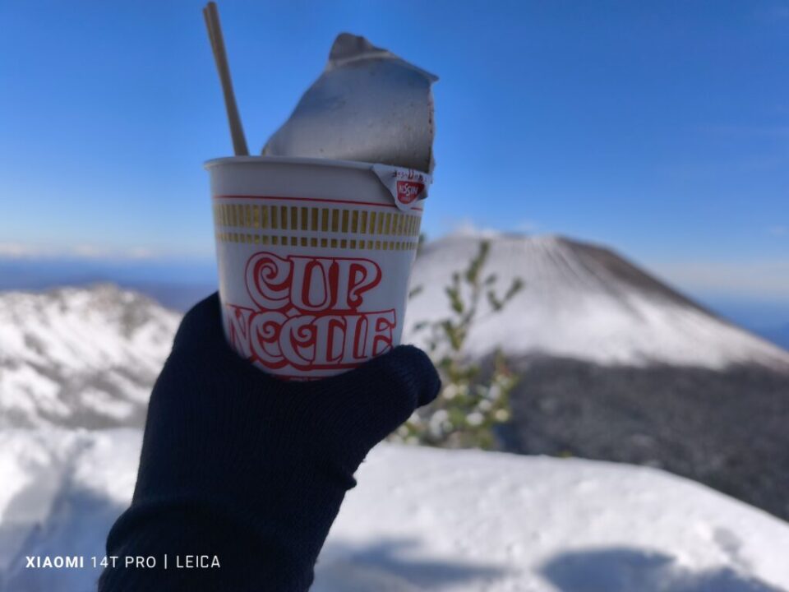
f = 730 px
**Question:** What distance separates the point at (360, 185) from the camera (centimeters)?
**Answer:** Roughly 30.7 cm.

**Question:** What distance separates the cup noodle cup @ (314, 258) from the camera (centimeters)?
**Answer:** Roughly 30.7 cm.

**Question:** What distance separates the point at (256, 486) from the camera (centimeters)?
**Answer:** Roughly 30.9 cm.

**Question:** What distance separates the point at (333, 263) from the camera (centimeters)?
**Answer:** Roughly 30.9 cm.

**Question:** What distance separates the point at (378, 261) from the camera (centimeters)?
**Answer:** Roughly 31.9 cm.

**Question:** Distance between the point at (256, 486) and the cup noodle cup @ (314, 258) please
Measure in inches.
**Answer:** Roughly 3.9 in in a straight line.

